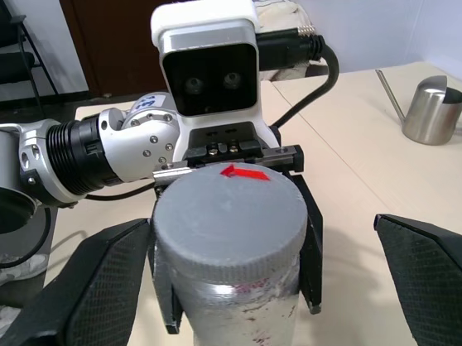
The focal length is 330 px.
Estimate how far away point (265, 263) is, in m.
0.084
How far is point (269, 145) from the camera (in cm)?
18.4
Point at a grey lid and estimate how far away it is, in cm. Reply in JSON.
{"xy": [229, 231], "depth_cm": 8.9}
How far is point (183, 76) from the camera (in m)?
0.146
